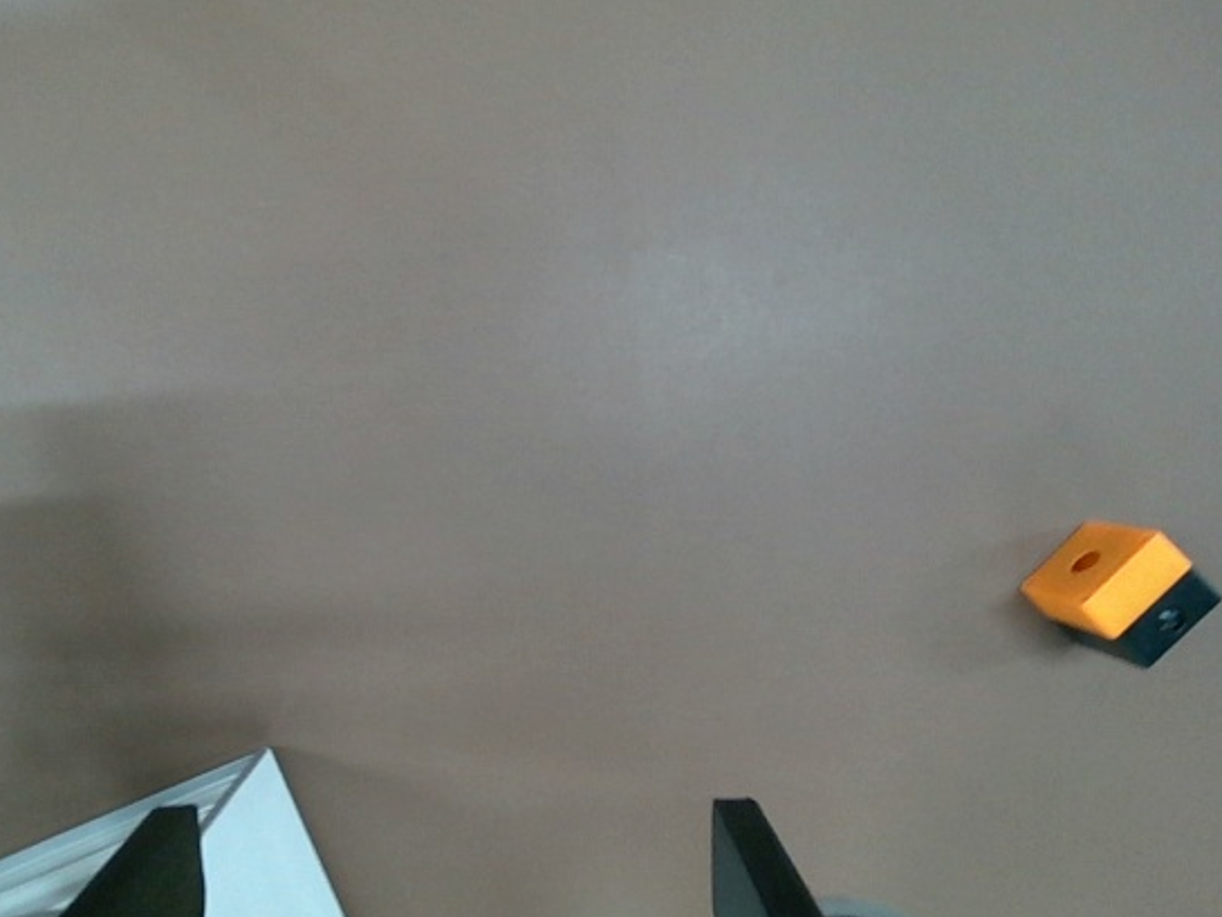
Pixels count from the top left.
the orange square block near x=1099, y=584 width across: 3.4 inches
